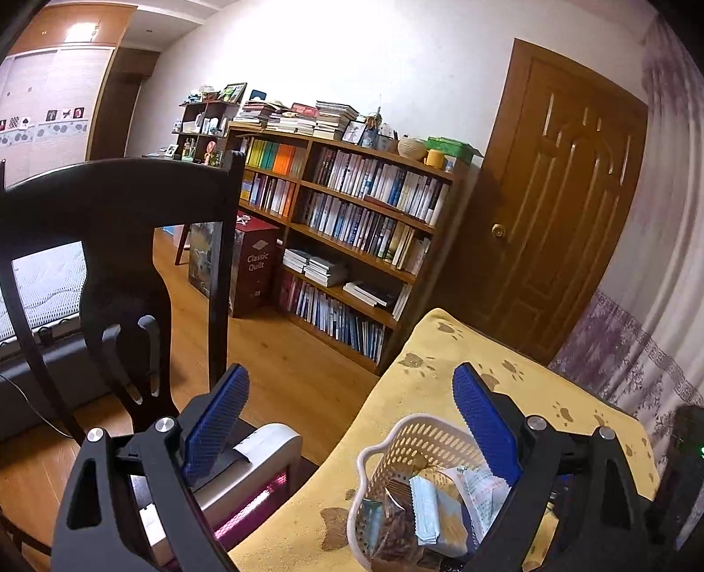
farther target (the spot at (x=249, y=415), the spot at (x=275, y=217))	The spot at (x=275, y=217).
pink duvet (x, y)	Not in the image.
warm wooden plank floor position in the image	(x=279, y=356)
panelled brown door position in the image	(x=564, y=198)
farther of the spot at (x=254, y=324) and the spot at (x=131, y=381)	The spot at (x=254, y=324).
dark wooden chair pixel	(x=116, y=248)
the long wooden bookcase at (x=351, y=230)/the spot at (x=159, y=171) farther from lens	The long wooden bookcase at (x=351, y=230).
